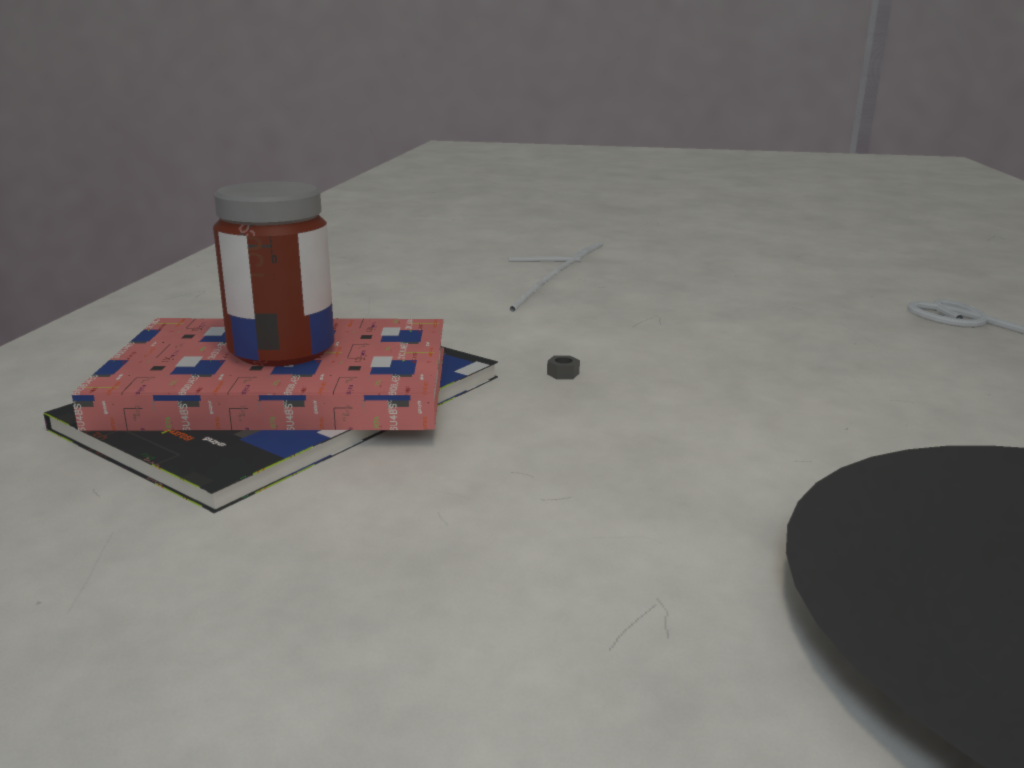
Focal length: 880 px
> Is the nut at pixel <563, 367> less than 0.32 m out from the lens?
no
> Which one is more in the foreground, the jar at pixel <274, 272> or the point at <14, 278>? Use a full sentence.
Comparing the jar at pixel <274, 272> with the point at <14, 278>, the nearer to the camera is the jar at pixel <274, 272>.
> Which has the lower depth value, the book at pixel <246, 396> or the point at <939, 145>? Use a full sentence.
Of the two, the book at pixel <246, 396> and the point at <939, 145>, the one nearest the camera is the book at pixel <246, 396>.
> In this picture, how far from the camera is the point at <180, 415>? Use a full sentence.
The point at <180, 415> lies at roughly 0.473 m from the camera.
> Please compute the straight-line distance between the book at pixel <246, 396> and the jar at pixel <274, 272>. Use a full sentence.
The 3D distance between the book at pixel <246, 396> and the jar at pixel <274, 272> comes to 0.070 m.
> Say how far the point at <939, 145> is from the nut at pixel <563, 367>. Use a full sentence.
In the real scene, the point at <939, 145> and the nut at pixel <563, 367> are separated by 2.947 m, point to point.
> Would you say the point at <344, 337> or the point at <746, 235> is farther from the camera? Use a full sentence.
Out of the point at <344, 337> and the point at <746, 235>, the one further from the camera is the point at <746, 235>.
> Of the two, the point at <368, 433> and the point at <843, 714>, which is closest to the camera? Use a full sentence.
The point at <368, 433> and the point at <843, 714> differ in depth, and the closer of them is the point at <843, 714>.
